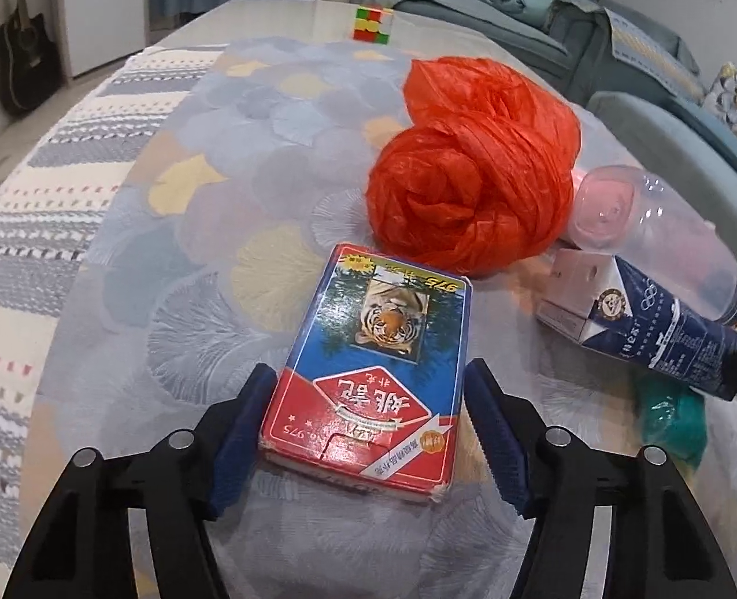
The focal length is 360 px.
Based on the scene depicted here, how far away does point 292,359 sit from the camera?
0.369 ft

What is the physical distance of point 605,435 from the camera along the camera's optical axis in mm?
129

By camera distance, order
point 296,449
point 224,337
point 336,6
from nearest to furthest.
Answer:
point 296,449 < point 224,337 < point 336,6

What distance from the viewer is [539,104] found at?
150 millimetres

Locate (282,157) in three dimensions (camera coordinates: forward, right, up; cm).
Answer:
(19.7, -5.2, 8.4)

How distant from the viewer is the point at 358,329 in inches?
4.86

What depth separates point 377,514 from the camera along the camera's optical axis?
10.2 centimetres

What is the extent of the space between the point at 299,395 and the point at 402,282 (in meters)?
0.06

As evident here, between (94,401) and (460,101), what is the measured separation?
0.21 metres

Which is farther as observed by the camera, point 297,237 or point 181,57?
point 181,57

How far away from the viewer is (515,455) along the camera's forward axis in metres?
0.07

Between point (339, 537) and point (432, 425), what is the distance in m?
0.05

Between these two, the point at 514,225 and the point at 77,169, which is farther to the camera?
the point at 77,169

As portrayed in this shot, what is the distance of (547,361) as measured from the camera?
149 mm

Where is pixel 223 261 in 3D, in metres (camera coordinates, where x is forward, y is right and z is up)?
(0.148, -0.064, 0.016)

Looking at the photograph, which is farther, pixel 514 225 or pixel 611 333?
pixel 514 225

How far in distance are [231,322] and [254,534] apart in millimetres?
80

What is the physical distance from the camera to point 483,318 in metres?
0.16

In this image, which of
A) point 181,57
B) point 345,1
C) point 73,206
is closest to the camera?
point 73,206

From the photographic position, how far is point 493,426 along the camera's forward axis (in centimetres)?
8.6

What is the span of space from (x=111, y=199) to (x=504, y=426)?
0.711 ft

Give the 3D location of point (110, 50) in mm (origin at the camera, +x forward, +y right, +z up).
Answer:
(1029, -1244, 1154)

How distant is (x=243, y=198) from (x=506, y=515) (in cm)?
18.8
